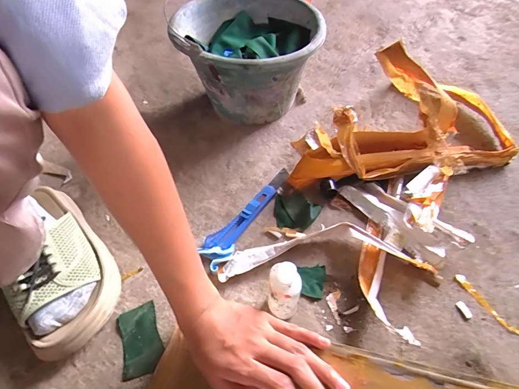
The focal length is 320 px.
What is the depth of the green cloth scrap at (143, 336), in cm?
36.8
